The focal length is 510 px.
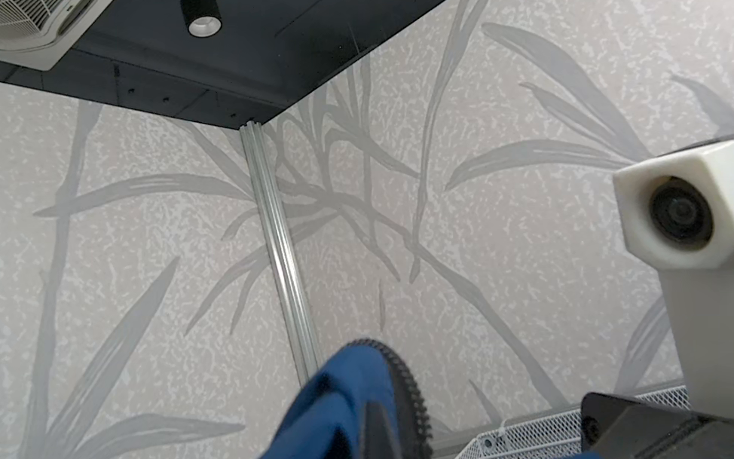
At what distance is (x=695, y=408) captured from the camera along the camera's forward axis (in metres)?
0.179

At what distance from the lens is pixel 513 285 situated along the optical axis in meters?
0.729

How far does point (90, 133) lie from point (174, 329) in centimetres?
28.4

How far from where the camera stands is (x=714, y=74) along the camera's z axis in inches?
23.21

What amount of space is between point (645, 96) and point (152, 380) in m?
0.713

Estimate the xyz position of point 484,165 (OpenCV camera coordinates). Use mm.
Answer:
(172, -92, 744)

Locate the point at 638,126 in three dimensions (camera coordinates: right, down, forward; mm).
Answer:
(343, -125, 635)

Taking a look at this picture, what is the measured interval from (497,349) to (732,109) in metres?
0.405

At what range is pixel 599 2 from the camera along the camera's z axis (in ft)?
2.124

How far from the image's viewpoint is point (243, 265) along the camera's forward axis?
0.869 m

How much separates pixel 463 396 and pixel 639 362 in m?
0.236

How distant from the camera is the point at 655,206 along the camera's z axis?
0.160 meters

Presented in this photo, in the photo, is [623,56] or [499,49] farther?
[499,49]

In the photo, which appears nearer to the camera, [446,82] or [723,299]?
[723,299]

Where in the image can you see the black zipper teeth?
(411, 418)

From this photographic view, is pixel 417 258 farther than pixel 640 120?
Yes

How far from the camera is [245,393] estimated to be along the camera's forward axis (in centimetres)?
79.8

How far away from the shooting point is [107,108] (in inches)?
28.74
